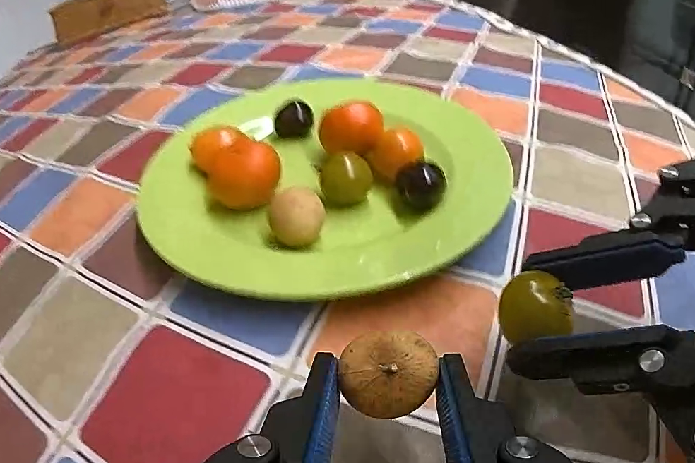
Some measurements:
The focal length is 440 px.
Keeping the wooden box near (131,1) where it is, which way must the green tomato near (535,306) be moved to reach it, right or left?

Left

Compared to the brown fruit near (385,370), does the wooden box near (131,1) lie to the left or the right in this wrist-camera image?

Left

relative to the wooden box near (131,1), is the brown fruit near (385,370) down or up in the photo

Down

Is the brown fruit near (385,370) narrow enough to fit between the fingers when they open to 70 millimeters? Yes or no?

Yes

